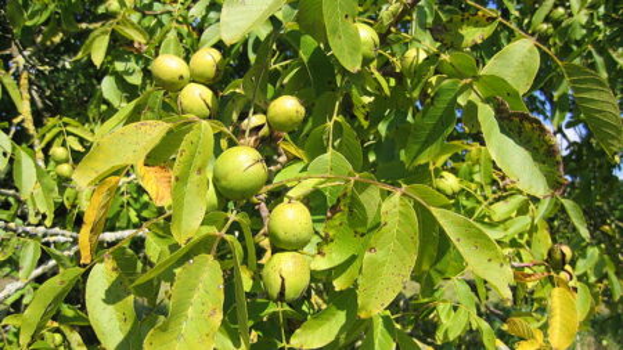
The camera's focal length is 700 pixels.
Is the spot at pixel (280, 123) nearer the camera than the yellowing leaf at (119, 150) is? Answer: No
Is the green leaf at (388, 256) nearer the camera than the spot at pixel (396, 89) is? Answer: Yes
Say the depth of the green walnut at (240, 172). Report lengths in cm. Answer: 62.5 centimeters
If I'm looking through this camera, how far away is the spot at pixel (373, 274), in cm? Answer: 59.7 centimeters
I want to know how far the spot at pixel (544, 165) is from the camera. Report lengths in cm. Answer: 66.0 centimeters
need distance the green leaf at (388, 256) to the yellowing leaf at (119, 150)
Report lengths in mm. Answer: 243 millimeters
